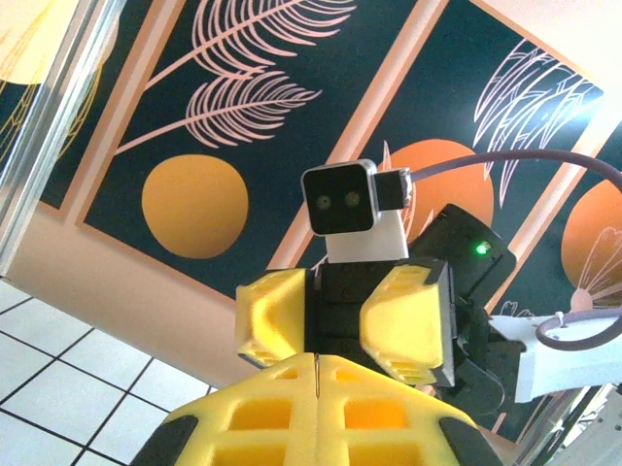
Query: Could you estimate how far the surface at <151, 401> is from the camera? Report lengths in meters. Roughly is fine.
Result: 0.51
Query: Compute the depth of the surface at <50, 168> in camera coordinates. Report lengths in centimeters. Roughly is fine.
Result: 62
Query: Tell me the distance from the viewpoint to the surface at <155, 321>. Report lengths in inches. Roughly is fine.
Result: 27
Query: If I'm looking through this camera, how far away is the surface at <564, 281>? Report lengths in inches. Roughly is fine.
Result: 27
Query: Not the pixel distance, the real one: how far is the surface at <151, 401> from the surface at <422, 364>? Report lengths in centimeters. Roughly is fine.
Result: 48
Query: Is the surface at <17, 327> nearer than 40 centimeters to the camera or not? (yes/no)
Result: no
